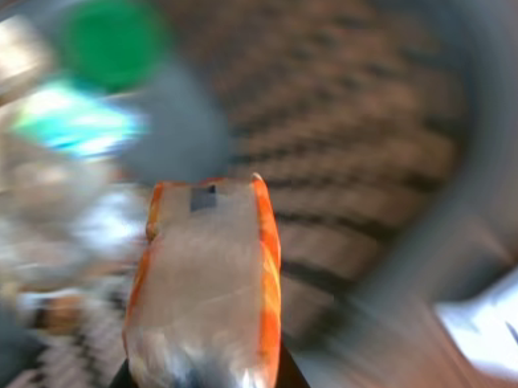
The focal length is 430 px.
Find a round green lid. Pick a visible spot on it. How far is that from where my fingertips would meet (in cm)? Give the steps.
Where the fingertips would meet: pixel (203, 336), depth ≈ 9.5 cm
Round green lid: pixel (114, 39), depth ≈ 30.9 cm
Forward = object depth - fingertip depth = 30.9 - 9.5 = 21.4 cm
Right of the fingertips ≈ -6.6 cm
Down from the fingertips ≈ -13.8 cm
Distance = √(forward² + right² + down²) = √(21.4² + (-6.6)² + (-13.8)²) = 26.3 cm
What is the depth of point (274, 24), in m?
0.290
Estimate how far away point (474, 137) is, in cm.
20.1
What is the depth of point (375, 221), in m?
0.202
